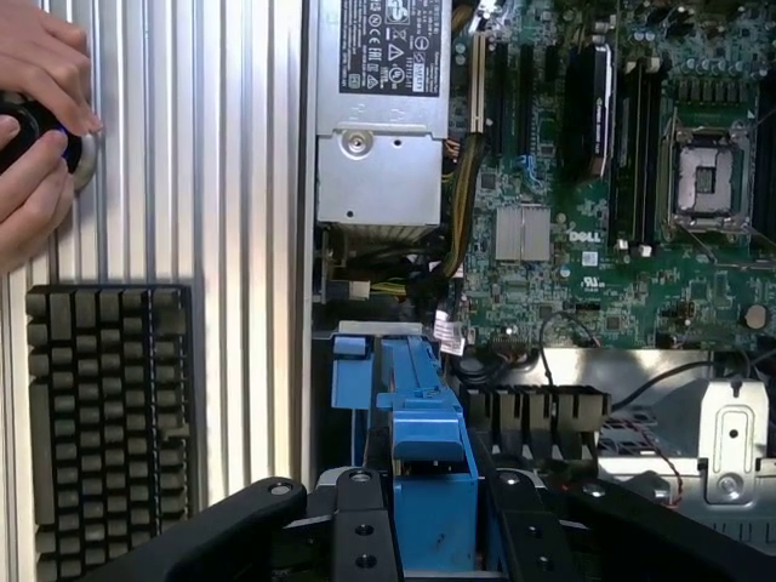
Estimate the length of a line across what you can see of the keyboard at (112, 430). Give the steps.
Physical size ≈ 12.0 cm
Opposite edges: (32, 434), (189, 427)
Size in the image = √((189 - 32)² + (434 - 427)²) = 157 px
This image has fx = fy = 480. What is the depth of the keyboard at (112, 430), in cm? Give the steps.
Depth = focal length × physical size / size in the image = 480 × 12.0 / 157 = 36.7 cm
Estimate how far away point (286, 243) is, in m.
0.41
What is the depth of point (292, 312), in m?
0.41
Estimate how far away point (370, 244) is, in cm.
33.8
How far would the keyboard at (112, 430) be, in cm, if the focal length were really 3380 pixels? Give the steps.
Depth = focal length × physical size / size in the image = 3380 × 12.0 / 157 = 258.3 cm
